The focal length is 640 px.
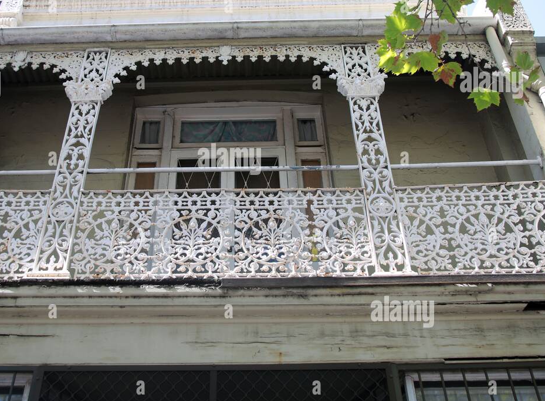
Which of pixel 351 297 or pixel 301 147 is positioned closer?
pixel 351 297

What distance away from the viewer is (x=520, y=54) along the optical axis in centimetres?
571

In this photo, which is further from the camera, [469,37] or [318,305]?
[469,37]

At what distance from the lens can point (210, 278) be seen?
552cm

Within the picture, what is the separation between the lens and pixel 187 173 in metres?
7.93

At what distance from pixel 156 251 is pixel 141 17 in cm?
421

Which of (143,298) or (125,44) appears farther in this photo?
(125,44)

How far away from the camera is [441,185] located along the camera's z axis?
6.10 m

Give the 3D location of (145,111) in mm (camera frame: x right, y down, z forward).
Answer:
(-1707, -1194, 8474)

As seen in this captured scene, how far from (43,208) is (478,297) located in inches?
160

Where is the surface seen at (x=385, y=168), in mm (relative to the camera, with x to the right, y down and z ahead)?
(1106, -312, 6330)

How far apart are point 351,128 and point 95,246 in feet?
12.1

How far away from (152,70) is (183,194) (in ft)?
8.79

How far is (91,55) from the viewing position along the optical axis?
708 cm

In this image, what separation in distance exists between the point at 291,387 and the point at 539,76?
428cm

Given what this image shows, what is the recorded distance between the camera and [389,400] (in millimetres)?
5280

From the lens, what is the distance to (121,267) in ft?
19.9

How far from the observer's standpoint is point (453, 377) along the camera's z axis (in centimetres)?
543

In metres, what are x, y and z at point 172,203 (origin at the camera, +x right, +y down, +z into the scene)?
(-1.04, 0.03, 6.56)

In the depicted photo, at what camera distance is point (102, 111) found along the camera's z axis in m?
8.33

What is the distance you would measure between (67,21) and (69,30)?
1.82 meters
